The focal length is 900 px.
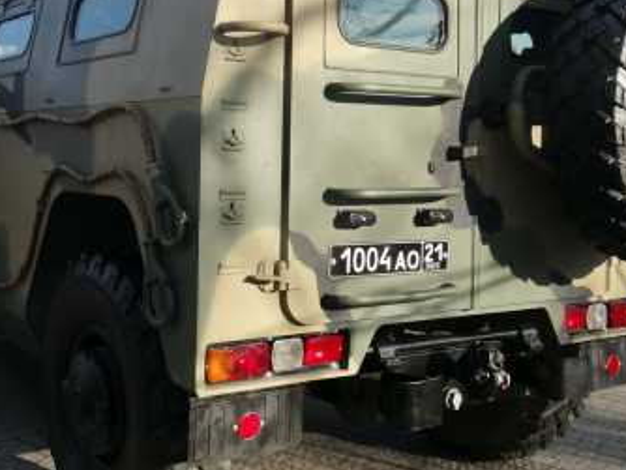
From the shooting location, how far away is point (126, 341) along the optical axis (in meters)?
3.23

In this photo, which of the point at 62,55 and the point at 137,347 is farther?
the point at 62,55

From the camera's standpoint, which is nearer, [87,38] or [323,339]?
[323,339]

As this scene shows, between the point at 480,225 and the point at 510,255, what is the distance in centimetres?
20

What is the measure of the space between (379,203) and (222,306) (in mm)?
742

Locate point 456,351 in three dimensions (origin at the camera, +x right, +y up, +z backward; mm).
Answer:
(561, -455, -3672)

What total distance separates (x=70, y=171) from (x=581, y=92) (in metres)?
1.99

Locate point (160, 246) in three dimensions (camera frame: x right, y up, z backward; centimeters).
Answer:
(-52, -4, -307)

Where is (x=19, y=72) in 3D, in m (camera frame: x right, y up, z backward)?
(-1.44, 0.80, -4.27)

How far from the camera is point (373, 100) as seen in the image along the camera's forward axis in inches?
130

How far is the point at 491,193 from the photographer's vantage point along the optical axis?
12.0 feet

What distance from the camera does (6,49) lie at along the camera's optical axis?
462cm

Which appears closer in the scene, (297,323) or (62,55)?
(297,323)

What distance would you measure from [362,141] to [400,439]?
227 centimetres

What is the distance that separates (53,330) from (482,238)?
1.77m

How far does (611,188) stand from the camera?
325 cm

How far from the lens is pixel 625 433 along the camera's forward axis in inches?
203

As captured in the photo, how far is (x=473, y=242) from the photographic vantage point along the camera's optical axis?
142 inches

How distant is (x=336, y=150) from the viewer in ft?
10.5

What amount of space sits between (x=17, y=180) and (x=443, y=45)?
82.7 inches

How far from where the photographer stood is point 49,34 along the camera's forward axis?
4.14 m
